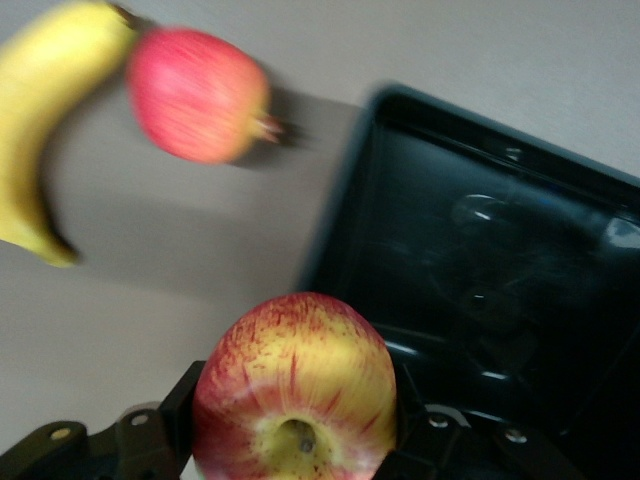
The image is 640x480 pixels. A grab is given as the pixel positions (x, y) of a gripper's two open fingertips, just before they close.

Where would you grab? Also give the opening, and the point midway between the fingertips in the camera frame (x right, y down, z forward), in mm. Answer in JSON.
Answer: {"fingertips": [[203, 174], [207, 16]], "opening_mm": 90, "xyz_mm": [-71, -87, 233]}

